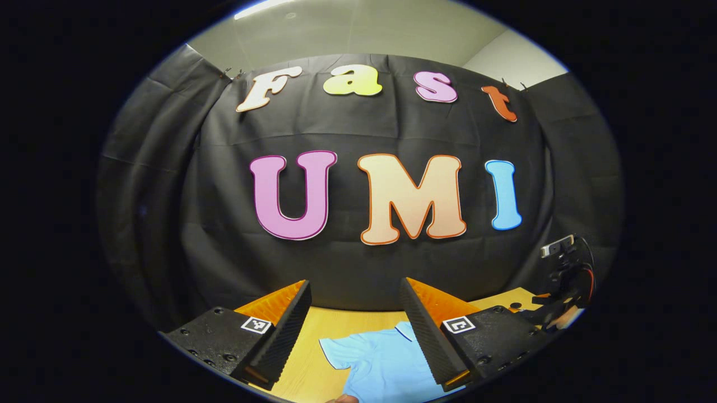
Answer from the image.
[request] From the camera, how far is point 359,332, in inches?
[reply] About 16.2in from the camera.
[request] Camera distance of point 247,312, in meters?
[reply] Close to 0.074m.
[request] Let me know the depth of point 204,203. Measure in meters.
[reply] Somewhere near 0.531m.
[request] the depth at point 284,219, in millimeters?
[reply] Point 284,219 sits about 526mm away.
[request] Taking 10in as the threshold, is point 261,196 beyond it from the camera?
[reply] yes
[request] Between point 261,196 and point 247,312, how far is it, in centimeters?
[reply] Best guess: 53.1cm.
